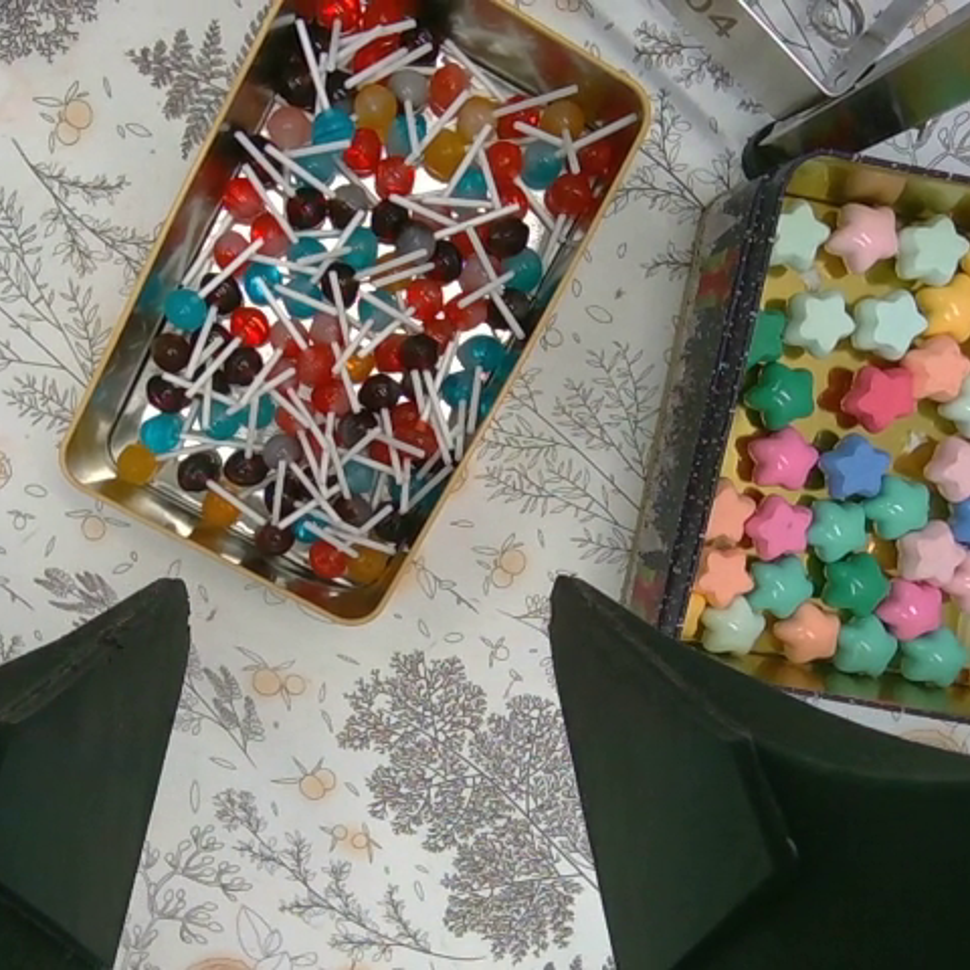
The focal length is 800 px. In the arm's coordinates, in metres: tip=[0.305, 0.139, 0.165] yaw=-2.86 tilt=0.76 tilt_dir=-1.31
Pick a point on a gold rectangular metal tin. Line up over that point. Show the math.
Gold rectangular metal tin: pixel (522, 55)
Spot straight below the gripper: (368, 504)
Offset right in the picture ≈ 0.049 m
Offset up in the picture ≈ 0.147 m
Picture right, in the arm's axes = (cos(yaw), sin(yaw)) = (cos(-2.86), sin(-2.86)) = (-0.961, -0.278)
Picture up, in the arm's axes = (-sin(yaw), cos(yaw)) = (0.278, -0.961)
Move = offset right * picture right + offset up * picture up = 0.049 * (-0.961, -0.278) + 0.147 * (0.278, -0.961) = (-0.006, -0.155) m
Target = tip + move = (0.305, 0.139) + (-0.006, -0.155) = (0.299, -0.016) m
Distance to move = sqrt((-0.006)^2 + (-0.155)^2) = 0.155 m
Lined up to begin with (within 0.02 m)? 0.155 >= 0.02, so no
